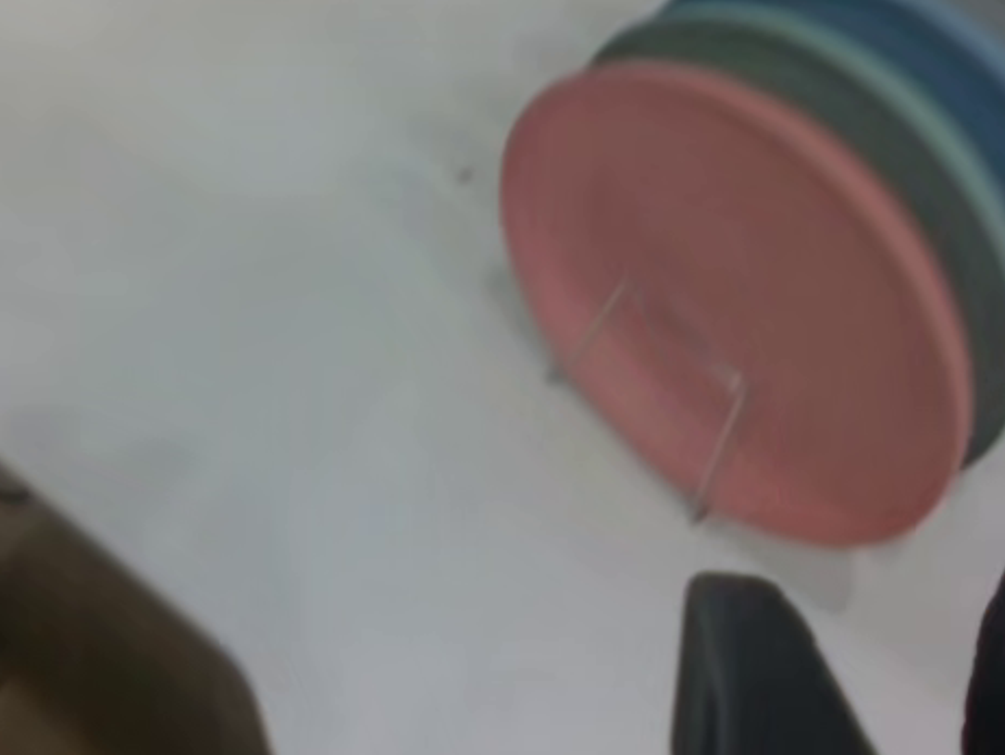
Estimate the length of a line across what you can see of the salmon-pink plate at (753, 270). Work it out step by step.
Actual span ≈ 19.0 cm
Edge pixels: (539, 95), (940, 497)
Span in the image = √((940 − 539)² + (497 − 95)²) = 568 px
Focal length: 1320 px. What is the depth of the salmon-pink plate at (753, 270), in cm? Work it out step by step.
Depth = focal length × actual span ÷ span in the image = 1320 × 19.0 ÷ 568 = 44.2 cm
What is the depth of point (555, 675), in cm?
50.9
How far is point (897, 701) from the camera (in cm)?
50.7
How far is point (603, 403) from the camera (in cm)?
55.4
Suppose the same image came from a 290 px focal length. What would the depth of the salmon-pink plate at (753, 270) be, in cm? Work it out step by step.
Depth = focal length × actual span ÷ span in the image = 290 × 19.0 ÷ 568 = 9.7 cm
